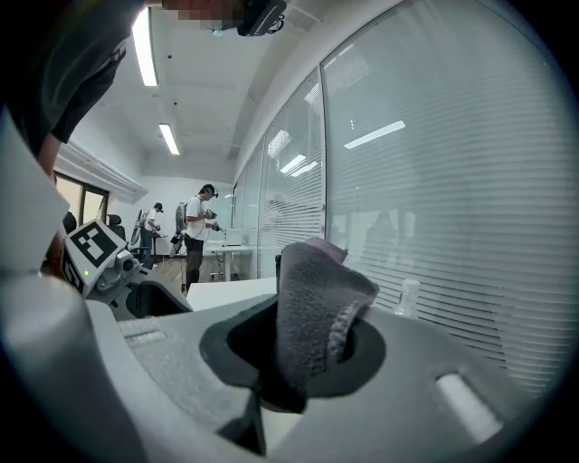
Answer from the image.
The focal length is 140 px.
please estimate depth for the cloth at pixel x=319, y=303 ~8.5 cm
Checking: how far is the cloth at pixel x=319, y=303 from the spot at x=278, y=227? ~109.2 cm
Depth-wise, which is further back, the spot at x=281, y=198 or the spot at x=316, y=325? the spot at x=281, y=198
